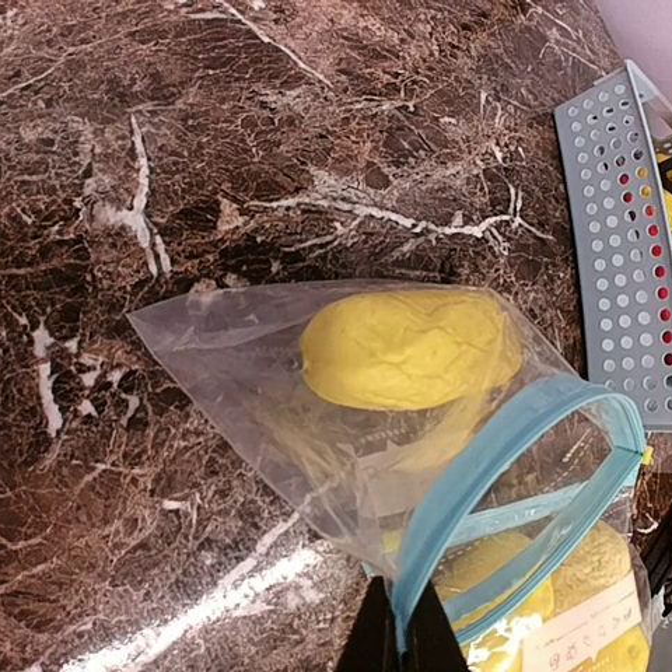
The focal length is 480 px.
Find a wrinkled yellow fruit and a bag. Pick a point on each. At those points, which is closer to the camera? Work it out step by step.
Wrinkled yellow fruit: at (409, 349), depth ≈ 16.2 cm
Bag: at (363, 444), depth ≈ 18.7 cm
Comparison: 16.2 < 18.7
Closer: wrinkled yellow fruit
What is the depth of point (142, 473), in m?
0.16
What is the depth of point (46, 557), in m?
0.13
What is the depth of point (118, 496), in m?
0.15
